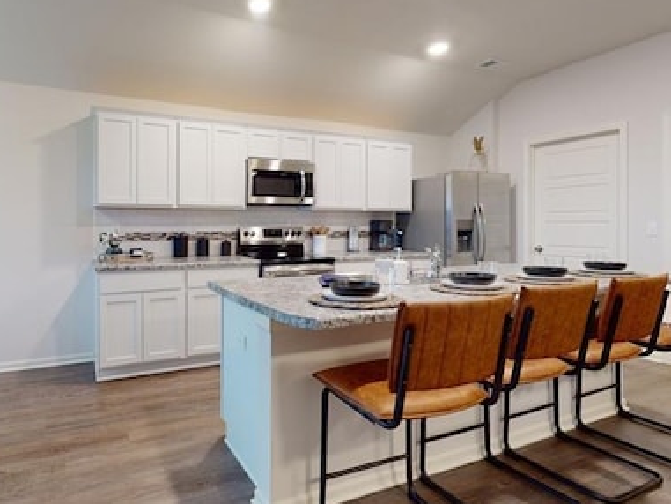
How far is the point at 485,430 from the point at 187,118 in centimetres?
325

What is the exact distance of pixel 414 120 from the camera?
18.5 feet

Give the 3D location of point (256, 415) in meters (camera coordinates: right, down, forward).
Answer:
(-0.35, 0.70, 1.91)

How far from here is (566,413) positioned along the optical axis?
291 centimetres

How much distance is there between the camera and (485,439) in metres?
2.46

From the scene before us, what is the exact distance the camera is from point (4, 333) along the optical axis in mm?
3327

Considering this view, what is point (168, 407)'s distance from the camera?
2.83 meters

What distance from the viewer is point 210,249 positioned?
14.3 feet

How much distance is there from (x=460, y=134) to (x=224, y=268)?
3679mm

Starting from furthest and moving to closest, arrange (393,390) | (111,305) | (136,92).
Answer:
1. (136,92)
2. (111,305)
3. (393,390)

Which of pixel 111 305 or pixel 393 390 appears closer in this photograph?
pixel 393 390

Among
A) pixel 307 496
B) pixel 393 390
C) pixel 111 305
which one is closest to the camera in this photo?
pixel 393 390

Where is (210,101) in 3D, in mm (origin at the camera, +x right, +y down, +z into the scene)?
(-1230, -1456, 4274)

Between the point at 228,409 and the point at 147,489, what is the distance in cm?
55

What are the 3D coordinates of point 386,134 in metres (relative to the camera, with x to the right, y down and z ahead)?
(0.54, -1.40, 5.69)

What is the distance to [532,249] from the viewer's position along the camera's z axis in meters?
5.43

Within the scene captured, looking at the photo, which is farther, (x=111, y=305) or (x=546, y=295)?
(x=111, y=305)

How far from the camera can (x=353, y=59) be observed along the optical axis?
433 cm

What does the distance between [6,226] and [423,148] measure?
4.73 meters

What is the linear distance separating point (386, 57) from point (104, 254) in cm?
316

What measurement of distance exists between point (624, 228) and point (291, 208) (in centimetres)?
303

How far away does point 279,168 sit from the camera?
4.37m

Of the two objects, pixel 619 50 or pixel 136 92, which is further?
pixel 619 50
